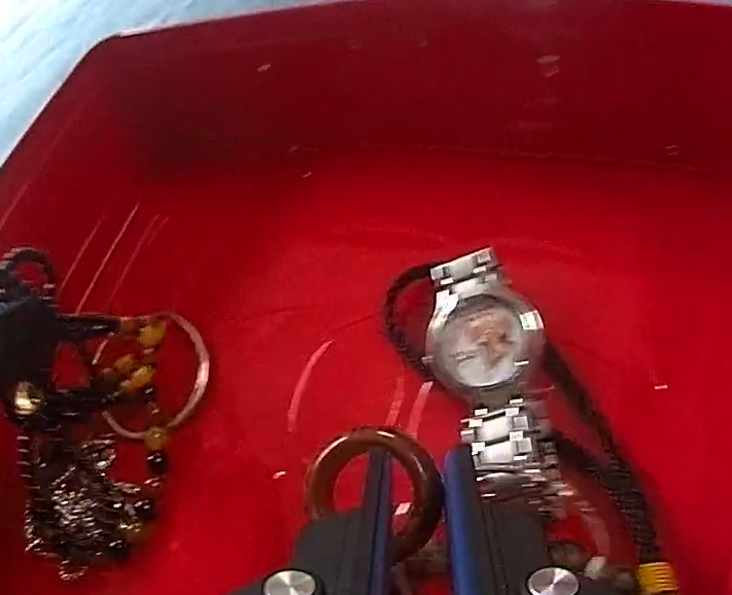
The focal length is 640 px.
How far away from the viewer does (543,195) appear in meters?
0.20

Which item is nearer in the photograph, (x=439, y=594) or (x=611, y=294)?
(x=439, y=594)

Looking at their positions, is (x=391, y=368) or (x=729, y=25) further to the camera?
(x=391, y=368)

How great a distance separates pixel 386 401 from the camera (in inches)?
7.21

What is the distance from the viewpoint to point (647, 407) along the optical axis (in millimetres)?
157

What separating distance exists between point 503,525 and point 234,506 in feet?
0.36

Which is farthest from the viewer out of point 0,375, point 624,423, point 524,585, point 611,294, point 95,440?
point 95,440

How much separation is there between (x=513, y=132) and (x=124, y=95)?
157 mm

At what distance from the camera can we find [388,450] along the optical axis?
12.1 centimetres

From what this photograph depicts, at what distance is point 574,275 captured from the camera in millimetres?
185

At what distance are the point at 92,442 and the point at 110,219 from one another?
99 millimetres

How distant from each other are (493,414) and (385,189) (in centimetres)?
10.3

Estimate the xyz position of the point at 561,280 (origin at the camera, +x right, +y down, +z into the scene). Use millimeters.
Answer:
(59, -5, 186)

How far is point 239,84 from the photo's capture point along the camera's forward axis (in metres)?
0.23

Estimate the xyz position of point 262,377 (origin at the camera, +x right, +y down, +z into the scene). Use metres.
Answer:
(-0.034, 0.025, 0.201)

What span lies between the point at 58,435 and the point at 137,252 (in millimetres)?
83

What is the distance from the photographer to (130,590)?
0.17m

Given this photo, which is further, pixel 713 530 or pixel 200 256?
pixel 200 256

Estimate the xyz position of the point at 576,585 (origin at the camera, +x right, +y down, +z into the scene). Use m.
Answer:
(0.027, 0.037, 0.073)

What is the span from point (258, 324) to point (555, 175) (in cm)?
11.2

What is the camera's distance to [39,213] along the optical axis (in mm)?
220

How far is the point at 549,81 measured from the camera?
7.10 inches

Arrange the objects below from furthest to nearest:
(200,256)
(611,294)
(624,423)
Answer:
(200,256), (611,294), (624,423)
